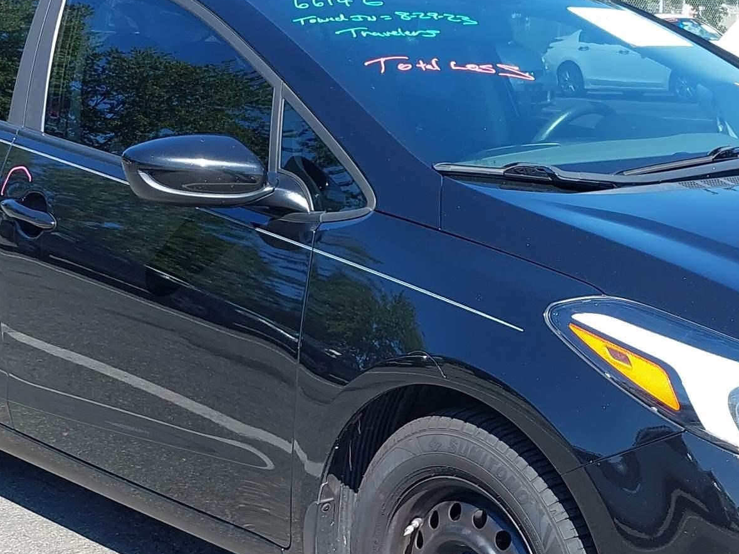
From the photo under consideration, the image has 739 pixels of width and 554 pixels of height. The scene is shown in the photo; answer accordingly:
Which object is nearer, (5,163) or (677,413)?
(677,413)

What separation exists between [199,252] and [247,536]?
2.19 ft

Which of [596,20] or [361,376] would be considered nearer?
[361,376]

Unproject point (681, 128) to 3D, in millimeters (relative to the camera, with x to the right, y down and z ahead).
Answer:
(798, -382, 3831)

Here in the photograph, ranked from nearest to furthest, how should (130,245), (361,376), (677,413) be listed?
(677,413) → (361,376) → (130,245)

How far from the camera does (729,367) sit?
2603mm

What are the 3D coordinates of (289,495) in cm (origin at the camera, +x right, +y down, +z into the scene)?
(-18, 48, 335)

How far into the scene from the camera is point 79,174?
13.0 ft

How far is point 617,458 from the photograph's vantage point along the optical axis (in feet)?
8.58

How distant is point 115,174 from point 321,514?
3.59 feet

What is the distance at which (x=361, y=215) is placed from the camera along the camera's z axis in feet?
10.6

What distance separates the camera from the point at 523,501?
277 centimetres

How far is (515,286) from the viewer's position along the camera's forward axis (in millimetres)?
2889

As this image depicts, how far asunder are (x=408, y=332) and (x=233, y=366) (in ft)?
1.91

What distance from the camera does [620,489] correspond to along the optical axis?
8.57 ft

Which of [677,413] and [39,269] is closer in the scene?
[677,413]

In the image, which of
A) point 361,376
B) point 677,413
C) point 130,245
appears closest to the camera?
point 677,413

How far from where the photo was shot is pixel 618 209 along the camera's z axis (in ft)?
10.2

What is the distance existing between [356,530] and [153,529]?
5.25ft

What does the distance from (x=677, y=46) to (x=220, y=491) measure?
1.90 m

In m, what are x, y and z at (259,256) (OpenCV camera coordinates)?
(-0.24, -0.05, 3.39)

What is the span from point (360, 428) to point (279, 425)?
0.23 meters

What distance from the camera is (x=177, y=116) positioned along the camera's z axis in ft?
12.4
